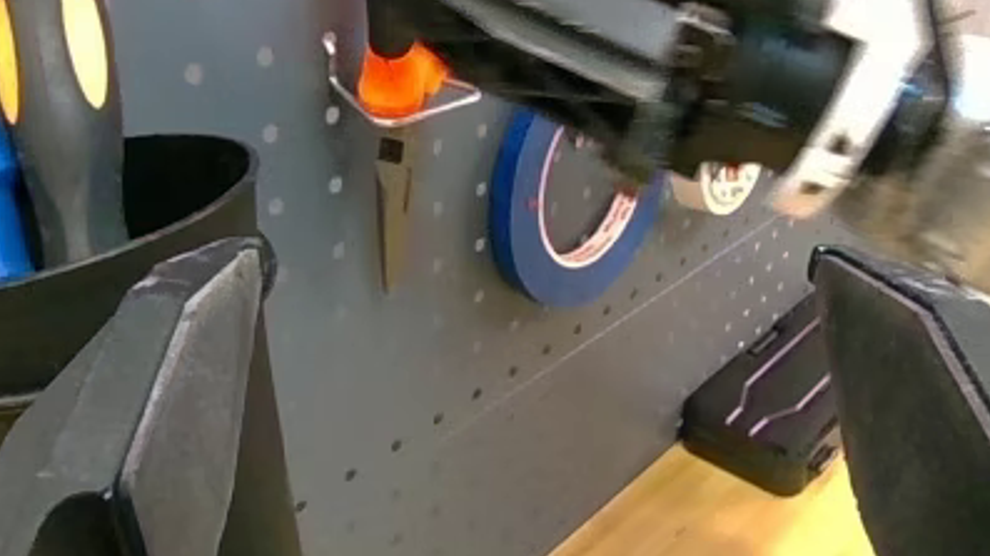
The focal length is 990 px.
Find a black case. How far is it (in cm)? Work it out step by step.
Pixel: (759, 420)
Opposite edges: (737, 357), (827, 464)
Size in the image = √((827 − 737)² + (464 − 357)²) = 140 px
Actual size ≈ 9.0 cm
Distance from the camera = focal length × actual size / size in the image = 990 × 9.0 / 140 = 63.6 cm
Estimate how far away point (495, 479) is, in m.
0.460
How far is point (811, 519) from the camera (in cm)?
55.2
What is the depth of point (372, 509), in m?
0.397
